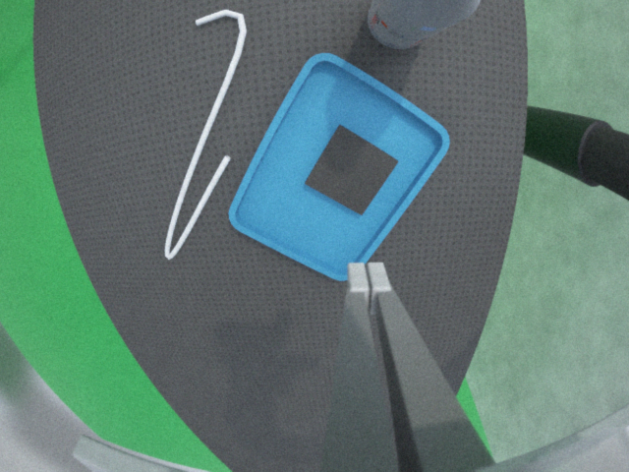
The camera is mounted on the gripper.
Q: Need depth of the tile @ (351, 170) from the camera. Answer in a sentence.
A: Seen from the camera, the tile @ (351, 170) lies at a depth of 28.2cm.
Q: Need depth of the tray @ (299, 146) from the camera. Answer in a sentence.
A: Seen from the camera, the tray @ (299, 146) lies at a depth of 28.3cm.
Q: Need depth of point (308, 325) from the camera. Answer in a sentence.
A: Seen from the camera, point (308, 325) lies at a depth of 39.6cm.
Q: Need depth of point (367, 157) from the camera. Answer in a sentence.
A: Seen from the camera, point (367, 157) lies at a depth of 27.5cm.
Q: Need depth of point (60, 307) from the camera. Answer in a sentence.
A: Seen from the camera, point (60, 307) lies at a depth of 174.8cm.
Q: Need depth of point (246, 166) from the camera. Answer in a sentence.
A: Seen from the camera, point (246, 166) lies at a depth of 29.8cm.
